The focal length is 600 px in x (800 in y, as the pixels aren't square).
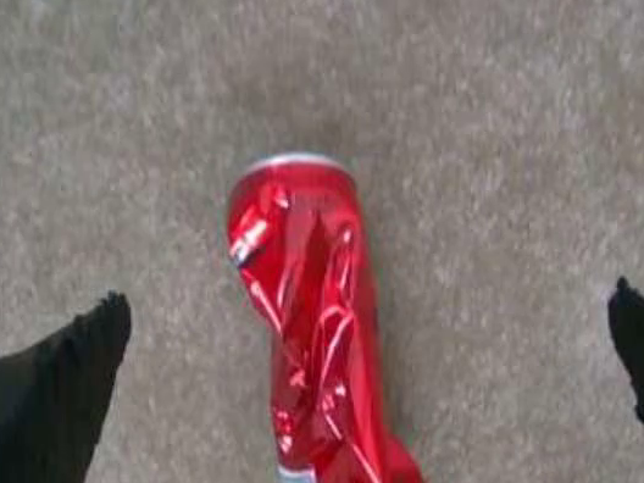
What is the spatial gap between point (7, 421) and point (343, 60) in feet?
0.691

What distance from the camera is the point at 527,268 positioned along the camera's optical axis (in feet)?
0.883

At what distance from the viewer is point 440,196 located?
0.269 m

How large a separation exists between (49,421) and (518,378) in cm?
22.4

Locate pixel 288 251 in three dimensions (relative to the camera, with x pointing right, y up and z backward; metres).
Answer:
(-0.012, -0.003, -0.215)

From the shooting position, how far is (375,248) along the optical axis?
0.886 feet

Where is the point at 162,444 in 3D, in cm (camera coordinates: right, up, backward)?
(-7.4, -7.1, -27.2)

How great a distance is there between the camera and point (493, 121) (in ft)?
0.881

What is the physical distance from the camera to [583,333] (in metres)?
0.269

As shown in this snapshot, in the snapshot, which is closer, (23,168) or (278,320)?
(278,320)

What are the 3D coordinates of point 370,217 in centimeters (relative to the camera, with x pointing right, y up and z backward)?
(2.2, 0.8, -27.0)

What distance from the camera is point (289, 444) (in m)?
0.234

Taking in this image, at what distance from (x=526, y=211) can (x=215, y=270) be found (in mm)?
141

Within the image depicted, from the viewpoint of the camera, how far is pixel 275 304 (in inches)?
8.50

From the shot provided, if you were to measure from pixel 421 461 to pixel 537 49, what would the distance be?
5.81 inches

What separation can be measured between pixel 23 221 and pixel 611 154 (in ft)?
0.870

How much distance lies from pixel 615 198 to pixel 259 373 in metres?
0.171

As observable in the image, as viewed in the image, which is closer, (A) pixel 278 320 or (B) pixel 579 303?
(A) pixel 278 320

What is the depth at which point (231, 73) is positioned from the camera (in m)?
0.270

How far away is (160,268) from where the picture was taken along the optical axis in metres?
0.272
